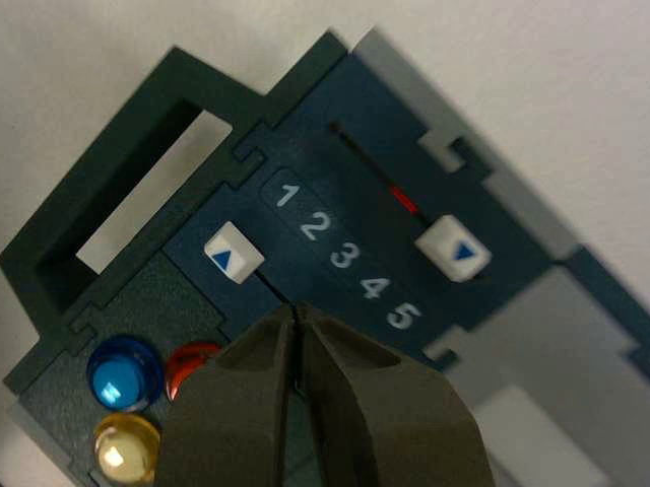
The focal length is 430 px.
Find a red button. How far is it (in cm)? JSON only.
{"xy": [195, 352], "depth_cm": 16.6}
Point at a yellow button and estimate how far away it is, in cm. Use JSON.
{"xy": [127, 435], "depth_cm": 17.4}
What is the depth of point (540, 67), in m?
0.21
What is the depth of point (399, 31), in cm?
21.7
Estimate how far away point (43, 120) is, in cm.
25.8
